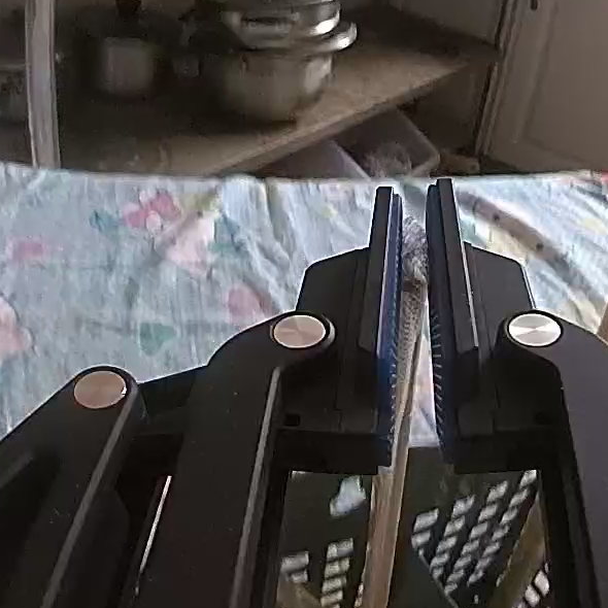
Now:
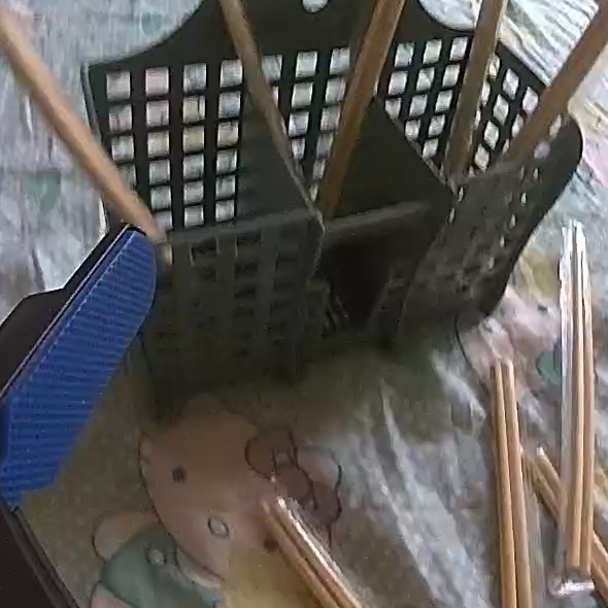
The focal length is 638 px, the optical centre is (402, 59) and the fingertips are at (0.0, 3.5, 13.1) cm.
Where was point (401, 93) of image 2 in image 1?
[430, 531]
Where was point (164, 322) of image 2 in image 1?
out of view
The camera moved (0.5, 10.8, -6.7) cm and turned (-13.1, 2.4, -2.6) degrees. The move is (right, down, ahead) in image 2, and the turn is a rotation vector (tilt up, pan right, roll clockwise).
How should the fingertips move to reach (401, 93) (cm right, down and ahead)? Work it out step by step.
In image 1: (430, 531)
Lens distortion: too large to triangulate
Estimated depth ≈ 28.2 cm
Right of the camera = (x - centre x) * depth / focal length = (401 - 402) * 28.2 / 638 = 0.0 cm
Down from the camera = (y - centre y) * depth / focal length = (93 - 59) * 28.2 / 638 = 1.5 cm
Offset = (right, down, depth) - fingertips = (0.0, 1.5, 28.2) - (0.0, 3.5, 13.1) = (0.0, -2.0, 15.1) cm
Between the fingers? no
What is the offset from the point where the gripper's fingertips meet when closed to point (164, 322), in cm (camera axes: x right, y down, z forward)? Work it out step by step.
In image 1: out of view, so can't triangulate
Estimated depth ≈ 18.5 cm
Right of the camera ≈ -7.8 cm
Down from the camera ≈ 8.6 cm
Offset = (right, down, depth) - fingertips = (-7.8, 8.6, 18.5) - (0.0, 3.5, 13.1) = (-7.8, 5.1, 5.4) cm
Between the fingers? no
